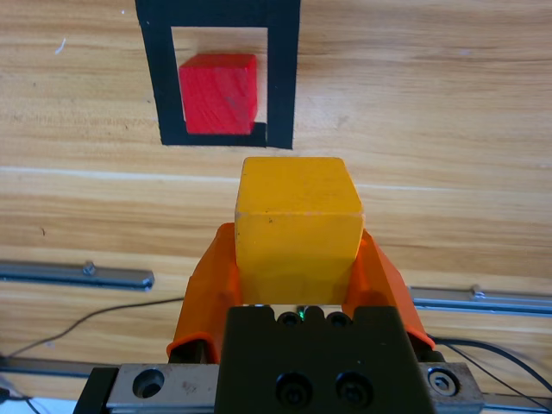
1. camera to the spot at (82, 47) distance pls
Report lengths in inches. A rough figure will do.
9
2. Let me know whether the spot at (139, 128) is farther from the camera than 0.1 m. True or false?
true
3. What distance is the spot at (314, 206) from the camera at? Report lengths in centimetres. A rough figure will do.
10
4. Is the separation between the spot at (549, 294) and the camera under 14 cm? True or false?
false
